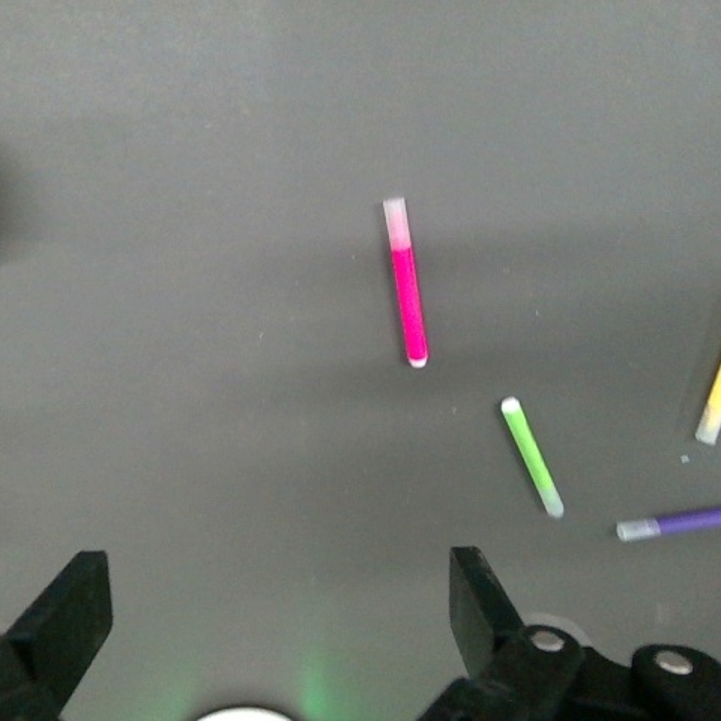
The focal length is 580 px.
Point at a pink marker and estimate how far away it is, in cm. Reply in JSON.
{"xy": [401, 254], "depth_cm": 42.9}
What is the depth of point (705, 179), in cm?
42.9
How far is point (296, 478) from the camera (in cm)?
50.8
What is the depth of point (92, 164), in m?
0.40
